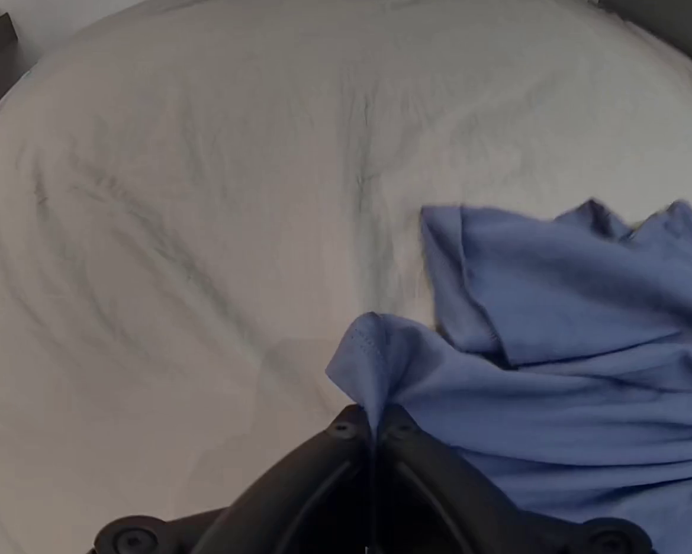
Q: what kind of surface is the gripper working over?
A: a wrinkled light-coloured fabric sheet
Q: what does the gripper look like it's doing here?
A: It's pinching a piece of blue cloth, maybe to fold or spread it.
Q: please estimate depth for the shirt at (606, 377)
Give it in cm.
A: Approx. 13.8 cm
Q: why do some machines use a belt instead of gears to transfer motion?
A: Belts run quietly, absorb shock and can link shafts that are far apart.
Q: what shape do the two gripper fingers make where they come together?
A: an upside-down V
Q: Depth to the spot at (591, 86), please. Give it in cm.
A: Approx. 29.7 cm
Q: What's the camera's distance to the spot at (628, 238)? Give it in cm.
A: Approx. 17.7 cm
